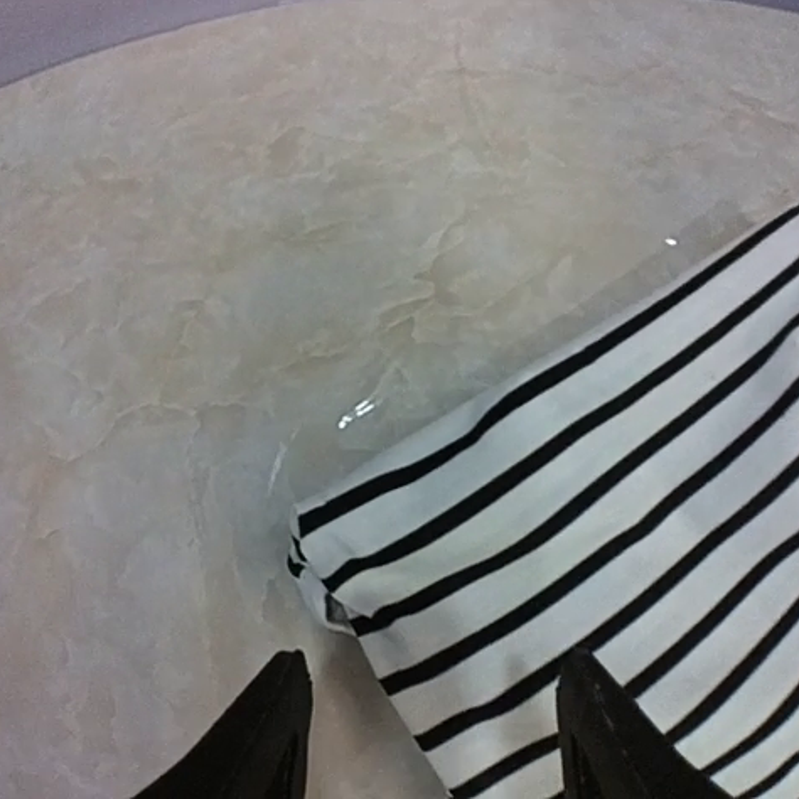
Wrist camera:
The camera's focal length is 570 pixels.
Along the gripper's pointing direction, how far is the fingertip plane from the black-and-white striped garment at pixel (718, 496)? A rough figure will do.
0.07 m.

